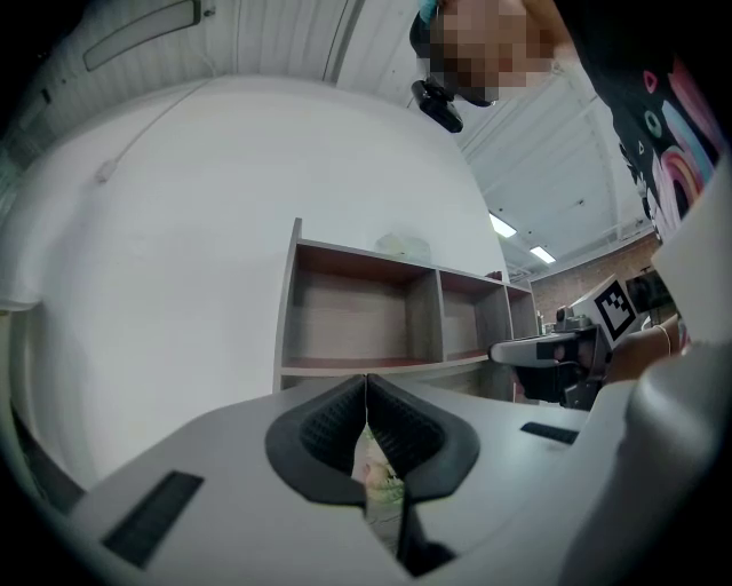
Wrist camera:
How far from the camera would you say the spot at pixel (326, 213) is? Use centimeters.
It's about 46 centimeters away.
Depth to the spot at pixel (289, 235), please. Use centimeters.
The spot at pixel (289, 235) sits about 41 centimeters away.
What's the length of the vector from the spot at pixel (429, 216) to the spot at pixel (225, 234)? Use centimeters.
Close to 68 centimeters.
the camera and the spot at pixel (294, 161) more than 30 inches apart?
no
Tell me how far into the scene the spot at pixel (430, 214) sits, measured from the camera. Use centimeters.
Roughly 63 centimeters.
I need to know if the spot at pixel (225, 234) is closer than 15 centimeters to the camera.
no
